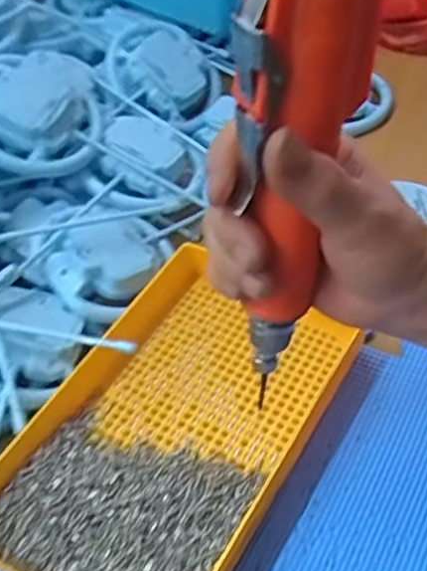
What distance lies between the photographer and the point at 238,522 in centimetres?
32.3

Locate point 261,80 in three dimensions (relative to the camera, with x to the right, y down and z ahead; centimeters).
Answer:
(1.7, -6.8, 21.7)

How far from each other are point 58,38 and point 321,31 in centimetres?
49.7

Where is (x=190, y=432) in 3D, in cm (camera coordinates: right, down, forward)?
(-1.5, 9.3, 38.4)

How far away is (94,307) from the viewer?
1.449 ft

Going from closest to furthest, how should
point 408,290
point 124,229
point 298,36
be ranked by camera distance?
1. point 298,36
2. point 408,290
3. point 124,229

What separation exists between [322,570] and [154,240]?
279mm

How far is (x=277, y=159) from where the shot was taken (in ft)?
0.698

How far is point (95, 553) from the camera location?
0.325 metres

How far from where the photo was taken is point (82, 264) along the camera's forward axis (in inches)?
17.48

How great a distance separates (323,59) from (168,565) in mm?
248

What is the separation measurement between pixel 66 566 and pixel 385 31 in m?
0.633

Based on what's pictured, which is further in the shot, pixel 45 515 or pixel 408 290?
pixel 45 515

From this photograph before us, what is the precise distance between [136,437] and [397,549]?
172 mm

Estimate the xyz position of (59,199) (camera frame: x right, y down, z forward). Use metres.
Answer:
(-0.124, -0.067, 0.531)

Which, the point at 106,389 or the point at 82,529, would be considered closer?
the point at 82,529

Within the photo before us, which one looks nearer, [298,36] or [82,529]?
[298,36]

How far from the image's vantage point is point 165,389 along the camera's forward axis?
41.1cm

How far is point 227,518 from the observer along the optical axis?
0.325m

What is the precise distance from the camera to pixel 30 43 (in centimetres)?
61.2

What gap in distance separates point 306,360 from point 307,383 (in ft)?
0.060

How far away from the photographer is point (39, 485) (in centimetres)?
36.2

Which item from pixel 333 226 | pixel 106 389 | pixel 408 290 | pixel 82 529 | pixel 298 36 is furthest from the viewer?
pixel 106 389
